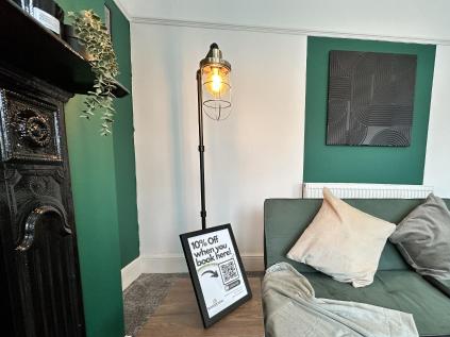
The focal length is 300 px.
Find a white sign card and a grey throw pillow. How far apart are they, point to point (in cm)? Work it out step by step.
White sign card: at (215, 271), depth: about 97.6 cm
Grey throw pillow: at (434, 240), depth: about 136.5 cm
Offset in the image plane: about 94.4 cm
Depth offset = 136.5 - 97.6 = 38.9 cm
Total distance = sqrt(offset in the image plane^2 + depth offset^2) = sqrt(94.4^2 + 38.9^2) = 102.1 cm
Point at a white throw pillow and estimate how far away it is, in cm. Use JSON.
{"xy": [343, 241], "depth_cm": 132.8}
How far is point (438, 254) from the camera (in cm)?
135.5
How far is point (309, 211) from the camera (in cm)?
148.1
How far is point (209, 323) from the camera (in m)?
0.906
